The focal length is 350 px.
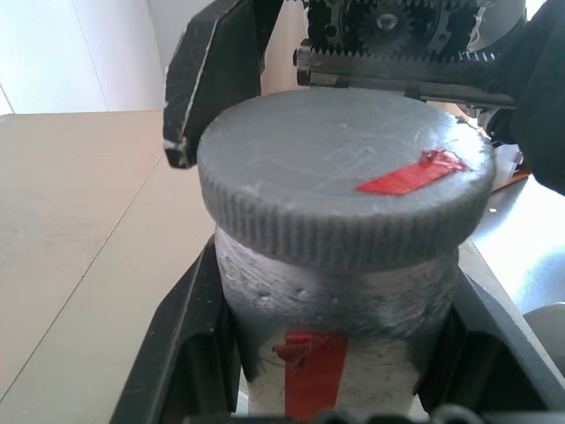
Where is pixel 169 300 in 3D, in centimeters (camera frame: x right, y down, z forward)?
(-2.2, 1.7, 6.6)

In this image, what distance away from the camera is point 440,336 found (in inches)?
2.54

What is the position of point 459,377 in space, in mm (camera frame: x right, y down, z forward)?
(32, 30, 62)

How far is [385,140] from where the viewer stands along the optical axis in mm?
60

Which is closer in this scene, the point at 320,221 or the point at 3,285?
the point at 320,221

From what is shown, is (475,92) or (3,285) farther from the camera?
(3,285)

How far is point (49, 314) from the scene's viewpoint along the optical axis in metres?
0.286

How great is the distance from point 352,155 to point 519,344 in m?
0.042

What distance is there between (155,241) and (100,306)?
8.6 cm

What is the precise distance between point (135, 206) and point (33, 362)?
201mm

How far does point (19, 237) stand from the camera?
37.1 centimetres

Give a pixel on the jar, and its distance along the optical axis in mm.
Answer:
(340,340), 57 mm

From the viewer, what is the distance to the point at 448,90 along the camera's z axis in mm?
107

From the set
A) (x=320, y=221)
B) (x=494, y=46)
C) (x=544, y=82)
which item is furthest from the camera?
(x=494, y=46)

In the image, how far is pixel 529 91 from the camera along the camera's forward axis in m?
0.078

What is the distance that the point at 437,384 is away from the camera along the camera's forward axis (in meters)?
0.066

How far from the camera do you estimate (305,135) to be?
0.060 metres

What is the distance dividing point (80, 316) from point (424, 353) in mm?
298
